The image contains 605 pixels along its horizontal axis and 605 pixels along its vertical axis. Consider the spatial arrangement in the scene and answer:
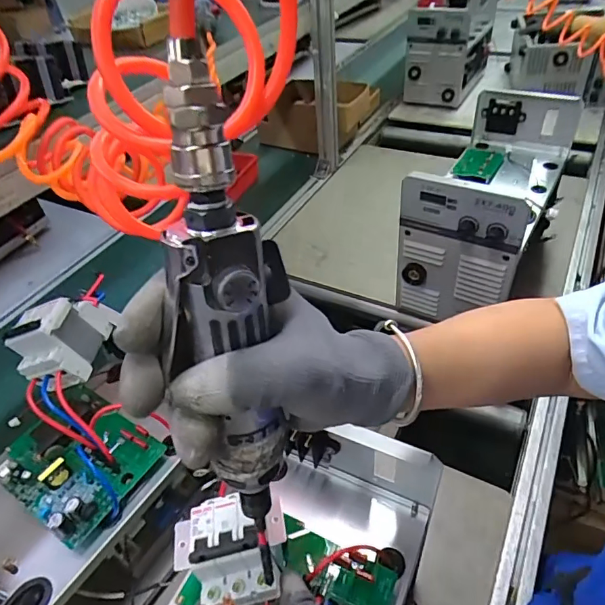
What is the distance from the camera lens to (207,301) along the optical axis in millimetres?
189

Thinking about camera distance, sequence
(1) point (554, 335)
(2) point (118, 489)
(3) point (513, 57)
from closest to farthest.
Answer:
(1) point (554, 335) → (2) point (118, 489) → (3) point (513, 57)

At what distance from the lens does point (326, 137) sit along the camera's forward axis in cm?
121.5

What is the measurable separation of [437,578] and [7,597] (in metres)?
0.442

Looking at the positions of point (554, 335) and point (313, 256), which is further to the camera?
point (313, 256)

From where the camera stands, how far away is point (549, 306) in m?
0.337

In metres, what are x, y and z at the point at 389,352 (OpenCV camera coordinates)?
(0.048, 0.027, 0.257)

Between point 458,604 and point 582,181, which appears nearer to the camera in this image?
point 458,604

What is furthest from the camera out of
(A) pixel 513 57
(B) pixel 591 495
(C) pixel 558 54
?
(A) pixel 513 57

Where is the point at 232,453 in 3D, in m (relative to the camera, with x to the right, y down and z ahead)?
(-0.034, 0.073, 0.229)

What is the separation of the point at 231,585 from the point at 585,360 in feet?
0.944

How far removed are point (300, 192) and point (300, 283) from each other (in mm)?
429

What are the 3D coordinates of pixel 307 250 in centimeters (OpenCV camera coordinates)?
(1.1, -11.3, 101.4)

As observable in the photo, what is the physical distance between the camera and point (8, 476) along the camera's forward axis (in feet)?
1.542

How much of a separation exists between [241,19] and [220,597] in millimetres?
357

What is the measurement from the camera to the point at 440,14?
1.428 metres

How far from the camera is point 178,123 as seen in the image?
164 millimetres

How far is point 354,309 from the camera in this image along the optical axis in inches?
36.82

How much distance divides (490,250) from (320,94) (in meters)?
0.710

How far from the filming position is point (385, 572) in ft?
1.269

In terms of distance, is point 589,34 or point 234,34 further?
point 589,34

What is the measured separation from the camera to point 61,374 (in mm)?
454

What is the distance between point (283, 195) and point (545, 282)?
2.310 feet
